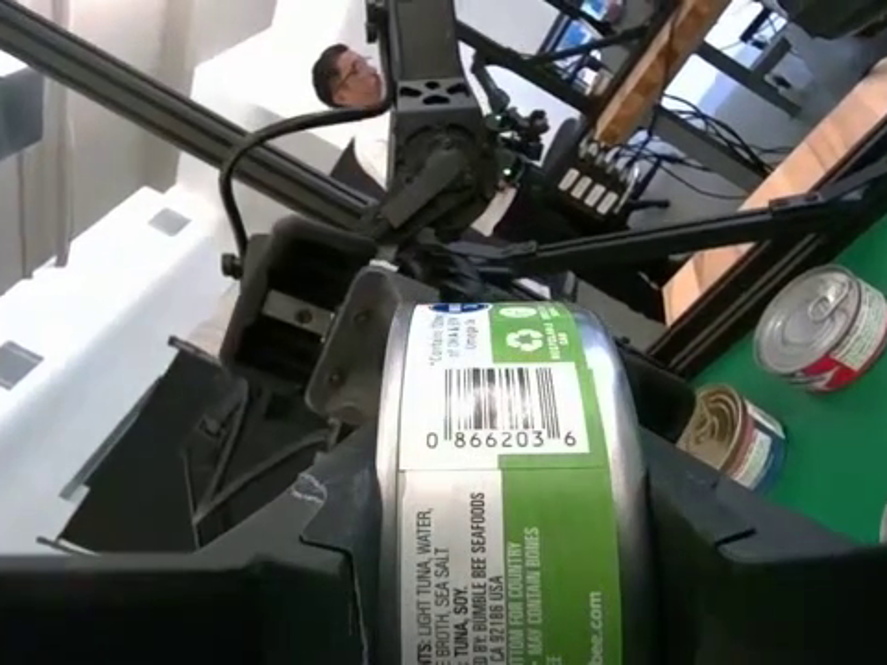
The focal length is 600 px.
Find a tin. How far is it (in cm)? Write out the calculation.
Location: (825, 329)
Edges: (789, 381), (858, 278)
Size in the image = sqrt((858 - 789)**2 + (381 - 278)**2) = 124 px
Real size ~ 7.8 cm
Distance = focal length * real size / size in the image = 600 * 7.8 / 124 = 37.7 cm
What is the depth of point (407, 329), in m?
0.094
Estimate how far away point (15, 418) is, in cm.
277.5
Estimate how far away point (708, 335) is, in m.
0.549
